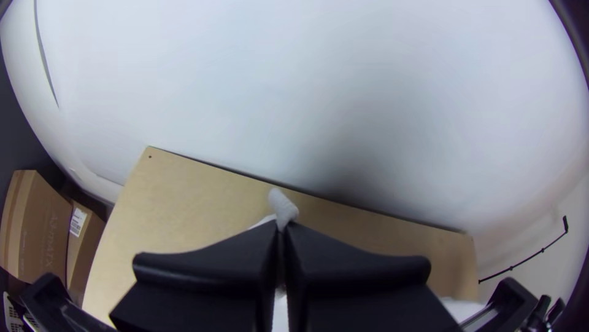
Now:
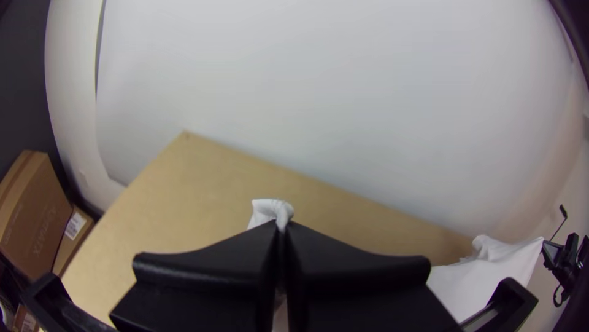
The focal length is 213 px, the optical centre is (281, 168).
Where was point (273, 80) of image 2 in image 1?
[231, 93]
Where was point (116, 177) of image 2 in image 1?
[102, 175]
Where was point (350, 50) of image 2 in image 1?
[346, 48]
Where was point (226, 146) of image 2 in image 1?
[193, 161]
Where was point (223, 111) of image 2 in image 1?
[180, 127]
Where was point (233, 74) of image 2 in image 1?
[179, 87]
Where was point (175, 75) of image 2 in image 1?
[118, 92]
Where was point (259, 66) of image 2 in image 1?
[209, 75]
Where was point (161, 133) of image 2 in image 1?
[127, 145]
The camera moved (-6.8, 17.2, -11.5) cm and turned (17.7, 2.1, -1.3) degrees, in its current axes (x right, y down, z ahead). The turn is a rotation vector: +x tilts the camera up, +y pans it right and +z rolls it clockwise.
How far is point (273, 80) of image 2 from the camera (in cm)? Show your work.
Match in image 1: (231, 93)
Lens distortion: small
Corrected for the turn = (231, 93) rotated by (-17.7, -2.1, 1.3) degrees = (227, 160)
Parallax in y = 160 - 80 = 80 px
Pixels from centre = 160 - 168 = -8 px
Depth = (focal length * move down - pixels from centre * move ahead) / parallax = (213 * 17.2 - (-8) * (-11.5)) / 80 = (3663.6 - 92) / 80 = 3571.6 / 80 = 44.6 cm
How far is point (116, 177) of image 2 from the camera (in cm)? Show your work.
Match in image 1: (102, 175)
Lens distortion: too large to triangulate
Depth ≈ 70.4 cm
